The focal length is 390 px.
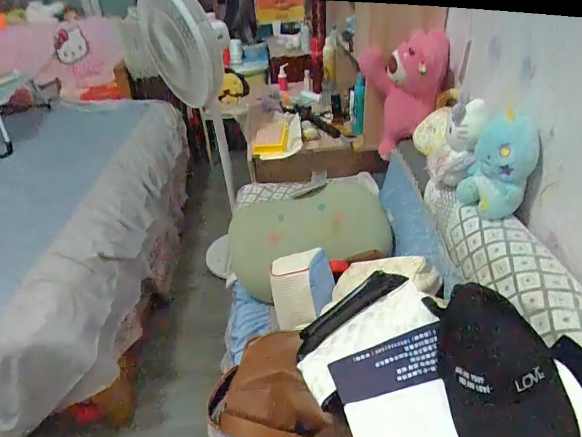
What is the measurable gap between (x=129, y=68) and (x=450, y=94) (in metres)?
1.834

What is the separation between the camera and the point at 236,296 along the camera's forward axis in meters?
1.223

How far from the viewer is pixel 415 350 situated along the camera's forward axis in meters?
0.648

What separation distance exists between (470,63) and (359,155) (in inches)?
19.56

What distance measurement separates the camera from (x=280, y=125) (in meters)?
1.481

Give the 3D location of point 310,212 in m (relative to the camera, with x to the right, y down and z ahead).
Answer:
(0.066, -0.021, 1.284)

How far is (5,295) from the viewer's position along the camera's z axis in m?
1.044

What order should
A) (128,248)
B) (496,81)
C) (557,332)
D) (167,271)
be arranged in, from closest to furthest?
1. (557,332)
2. (496,81)
3. (128,248)
4. (167,271)

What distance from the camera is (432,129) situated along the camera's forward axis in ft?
3.605

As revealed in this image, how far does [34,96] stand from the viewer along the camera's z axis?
206.4cm

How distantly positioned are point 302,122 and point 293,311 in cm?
77.4

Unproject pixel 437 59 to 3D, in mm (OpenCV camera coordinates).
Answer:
(402, -438, 1071)

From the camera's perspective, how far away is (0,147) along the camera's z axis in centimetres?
173.9

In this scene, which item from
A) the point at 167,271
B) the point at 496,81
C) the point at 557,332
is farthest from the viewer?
the point at 167,271

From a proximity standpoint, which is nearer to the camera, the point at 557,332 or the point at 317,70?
the point at 557,332

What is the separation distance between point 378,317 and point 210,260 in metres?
1.337

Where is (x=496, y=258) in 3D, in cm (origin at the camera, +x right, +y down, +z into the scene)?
(40.1, 7.9, 76.0)

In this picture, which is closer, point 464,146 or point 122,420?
point 464,146

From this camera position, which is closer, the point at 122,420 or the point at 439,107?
the point at 439,107

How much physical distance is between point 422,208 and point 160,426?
1072 millimetres

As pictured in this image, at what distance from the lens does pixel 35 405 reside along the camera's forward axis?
0.984m

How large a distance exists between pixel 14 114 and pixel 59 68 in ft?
2.229

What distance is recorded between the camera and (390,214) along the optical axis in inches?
51.50
